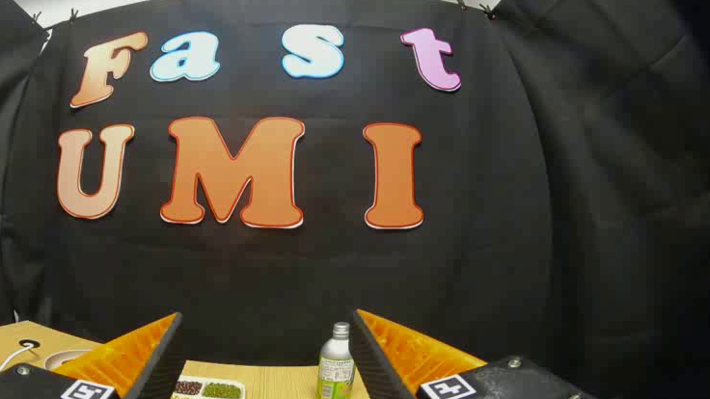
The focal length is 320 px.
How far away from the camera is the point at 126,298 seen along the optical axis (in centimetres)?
69.1

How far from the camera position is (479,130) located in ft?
3.00

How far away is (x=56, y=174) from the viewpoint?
70.6 cm

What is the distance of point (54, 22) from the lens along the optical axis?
798 millimetres

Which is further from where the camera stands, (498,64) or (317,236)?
(498,64)

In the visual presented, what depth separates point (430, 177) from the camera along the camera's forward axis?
86.2cm

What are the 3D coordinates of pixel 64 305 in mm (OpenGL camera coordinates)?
(-914, -437, -657)

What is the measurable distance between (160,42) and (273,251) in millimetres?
915

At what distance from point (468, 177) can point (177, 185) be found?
81.4 cm

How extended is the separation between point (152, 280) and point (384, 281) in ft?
2.05

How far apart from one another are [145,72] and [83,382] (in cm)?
111.1

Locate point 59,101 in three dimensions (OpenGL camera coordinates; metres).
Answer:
(-1.067, 0.427, -0.739)

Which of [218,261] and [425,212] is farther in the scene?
[425,212]

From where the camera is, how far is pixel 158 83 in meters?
0.80

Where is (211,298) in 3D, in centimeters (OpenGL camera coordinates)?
(-35.6, -30.2, -72.6)

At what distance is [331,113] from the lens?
852 mm

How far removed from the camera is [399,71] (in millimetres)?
911

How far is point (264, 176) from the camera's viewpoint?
791 millimetres

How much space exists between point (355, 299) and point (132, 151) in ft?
2.61

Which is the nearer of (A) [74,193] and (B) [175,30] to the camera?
(A) [74,193]

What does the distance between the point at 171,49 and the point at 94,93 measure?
33.9 cm
